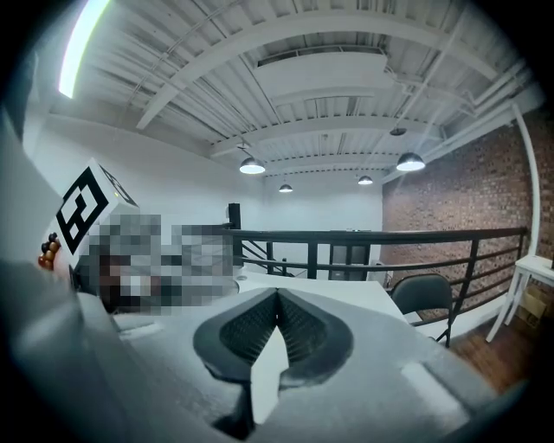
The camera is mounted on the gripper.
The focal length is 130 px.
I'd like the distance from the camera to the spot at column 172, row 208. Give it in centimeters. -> 239.2cm
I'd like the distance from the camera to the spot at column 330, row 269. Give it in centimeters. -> 81.0cm
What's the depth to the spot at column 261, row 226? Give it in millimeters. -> 6385mm
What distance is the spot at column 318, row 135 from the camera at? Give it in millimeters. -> 2851mm
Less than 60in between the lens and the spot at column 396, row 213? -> no
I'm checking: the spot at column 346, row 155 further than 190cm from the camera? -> yes
